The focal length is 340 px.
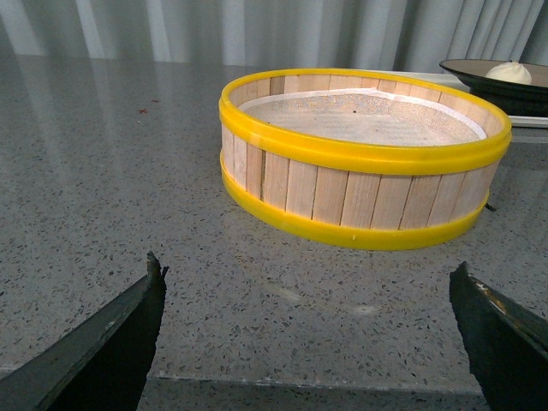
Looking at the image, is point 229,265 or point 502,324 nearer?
point 502,324

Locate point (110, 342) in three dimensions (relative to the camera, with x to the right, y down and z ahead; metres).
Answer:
(-0.034, 0.027, 0.070)

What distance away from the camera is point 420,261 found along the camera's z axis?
20.8cm

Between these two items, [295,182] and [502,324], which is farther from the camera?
[295,182]

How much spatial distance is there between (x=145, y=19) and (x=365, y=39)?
0.449 m

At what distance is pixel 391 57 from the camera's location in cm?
72.8

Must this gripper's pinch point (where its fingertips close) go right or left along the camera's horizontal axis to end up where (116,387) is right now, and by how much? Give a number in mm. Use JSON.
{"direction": "left", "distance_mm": 43}

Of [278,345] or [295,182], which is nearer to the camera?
[278,345]

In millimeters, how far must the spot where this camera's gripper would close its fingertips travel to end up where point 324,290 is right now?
86

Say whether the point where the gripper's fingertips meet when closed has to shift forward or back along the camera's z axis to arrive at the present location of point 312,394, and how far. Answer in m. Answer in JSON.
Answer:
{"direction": "forward", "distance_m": 0.035}

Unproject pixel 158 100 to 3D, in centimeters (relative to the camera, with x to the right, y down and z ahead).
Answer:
(-16.0, -15.3, 47.5)

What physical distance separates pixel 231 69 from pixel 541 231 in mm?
628

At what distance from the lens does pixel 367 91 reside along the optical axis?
0.369m

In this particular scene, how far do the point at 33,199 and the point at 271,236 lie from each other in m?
0.177

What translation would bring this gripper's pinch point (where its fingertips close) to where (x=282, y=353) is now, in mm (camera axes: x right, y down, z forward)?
(-5, 41, 48)

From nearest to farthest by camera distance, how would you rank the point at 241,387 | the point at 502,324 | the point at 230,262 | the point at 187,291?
the point at 502,324
the point at 241,387
the point at 187,291
the point at 230,262

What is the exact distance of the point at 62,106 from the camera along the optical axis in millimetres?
435

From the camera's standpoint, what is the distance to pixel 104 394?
0.070 meters

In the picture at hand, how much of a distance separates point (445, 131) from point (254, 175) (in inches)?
7.98

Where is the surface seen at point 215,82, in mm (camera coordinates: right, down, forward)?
(-102, -225, 598)

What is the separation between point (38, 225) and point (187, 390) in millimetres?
157

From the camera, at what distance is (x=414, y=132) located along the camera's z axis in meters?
0.329

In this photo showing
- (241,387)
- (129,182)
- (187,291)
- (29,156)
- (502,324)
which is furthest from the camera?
(29,156)

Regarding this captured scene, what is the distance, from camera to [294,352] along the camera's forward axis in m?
0.151

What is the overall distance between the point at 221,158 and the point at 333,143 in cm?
11.4

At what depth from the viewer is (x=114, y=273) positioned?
18.6cm

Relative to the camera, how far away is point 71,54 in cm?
73.6
